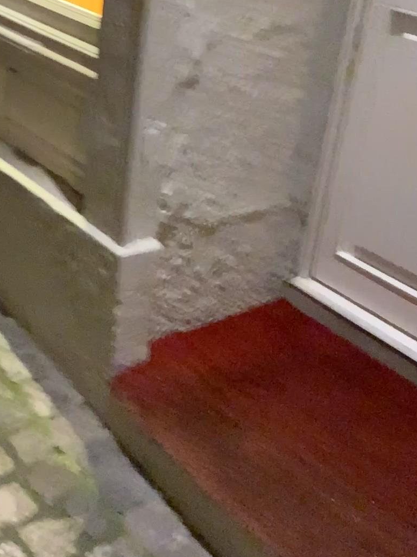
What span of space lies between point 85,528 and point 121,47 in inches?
33.5

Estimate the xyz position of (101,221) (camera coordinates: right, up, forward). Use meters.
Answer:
(-0.21, 0.11, 1.65)

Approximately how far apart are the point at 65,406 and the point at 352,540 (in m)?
0.65

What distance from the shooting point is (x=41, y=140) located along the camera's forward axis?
6.22ft

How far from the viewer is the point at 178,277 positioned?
1802mm

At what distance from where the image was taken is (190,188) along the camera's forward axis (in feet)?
5.59

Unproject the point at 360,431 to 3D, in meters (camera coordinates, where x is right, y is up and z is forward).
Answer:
(0.29, -0.29, 1.67)

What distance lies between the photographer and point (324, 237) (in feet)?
6.52

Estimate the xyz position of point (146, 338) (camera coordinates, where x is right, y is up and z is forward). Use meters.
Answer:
(-0.13, -0.12, 1.80)

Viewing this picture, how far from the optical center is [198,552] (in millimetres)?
1539

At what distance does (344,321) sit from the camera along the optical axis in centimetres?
195

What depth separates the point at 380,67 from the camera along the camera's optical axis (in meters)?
1.77

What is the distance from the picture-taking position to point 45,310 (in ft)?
6.09

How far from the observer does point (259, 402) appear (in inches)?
67.3
